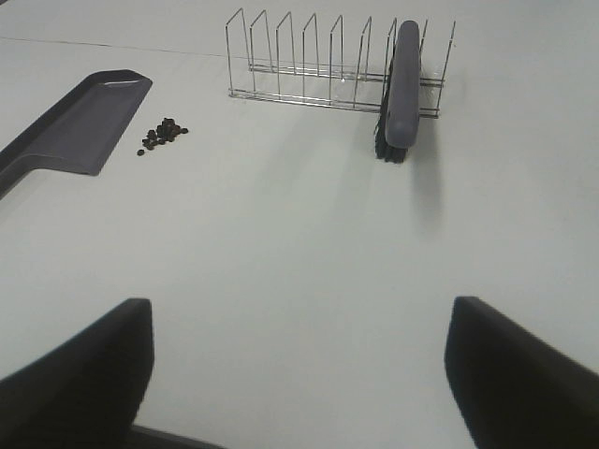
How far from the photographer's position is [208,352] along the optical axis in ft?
1.285

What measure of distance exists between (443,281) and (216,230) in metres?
0.230

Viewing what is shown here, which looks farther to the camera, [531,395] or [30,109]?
[30,109]

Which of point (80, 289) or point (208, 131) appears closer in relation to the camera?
point (80, 289)

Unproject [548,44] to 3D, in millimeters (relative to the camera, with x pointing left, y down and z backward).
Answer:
(-399, -263, -758)

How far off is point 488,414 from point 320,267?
35.2 centimetres

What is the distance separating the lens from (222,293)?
17.03 inches

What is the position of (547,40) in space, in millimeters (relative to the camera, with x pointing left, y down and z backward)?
(-402, -273, -768)

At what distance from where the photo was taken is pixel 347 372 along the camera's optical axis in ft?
1.235

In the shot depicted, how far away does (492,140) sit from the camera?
1.923 ft

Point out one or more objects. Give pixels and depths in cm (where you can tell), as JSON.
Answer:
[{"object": "wire rack", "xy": [309, 65]}, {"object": "brush", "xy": [402, 84], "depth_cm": 45.9}]

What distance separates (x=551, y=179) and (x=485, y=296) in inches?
7.71

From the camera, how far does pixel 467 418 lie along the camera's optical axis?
110 mm

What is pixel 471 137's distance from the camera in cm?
59.2

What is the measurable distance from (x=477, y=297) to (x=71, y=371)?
398 mm

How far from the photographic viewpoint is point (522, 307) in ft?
1.361

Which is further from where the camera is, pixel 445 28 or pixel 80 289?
pixel 445 28

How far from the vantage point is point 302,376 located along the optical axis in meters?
0.375
